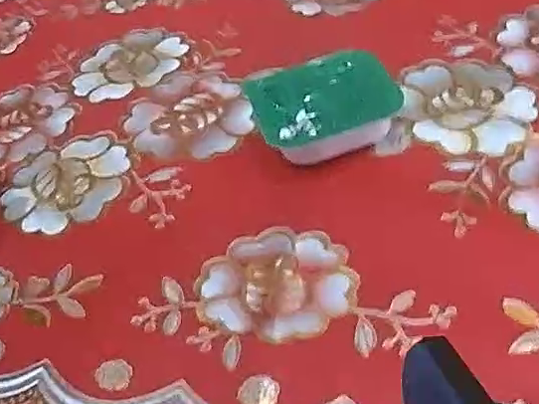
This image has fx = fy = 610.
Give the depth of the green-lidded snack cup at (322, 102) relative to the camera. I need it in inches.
About 8.5 inches.

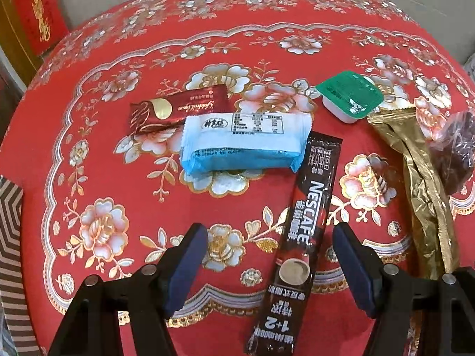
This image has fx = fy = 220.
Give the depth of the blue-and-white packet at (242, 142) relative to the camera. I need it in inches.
About 5.0 inches.

